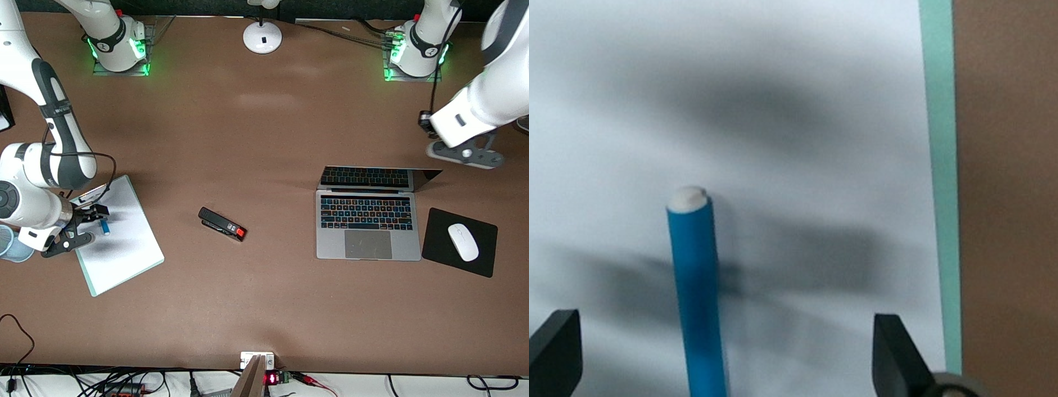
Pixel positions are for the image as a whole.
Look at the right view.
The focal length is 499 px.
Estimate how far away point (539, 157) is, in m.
0.195
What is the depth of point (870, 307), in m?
0.206
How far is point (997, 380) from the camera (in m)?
0.215
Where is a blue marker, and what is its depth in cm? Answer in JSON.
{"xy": [699, 307], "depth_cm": 19.5}
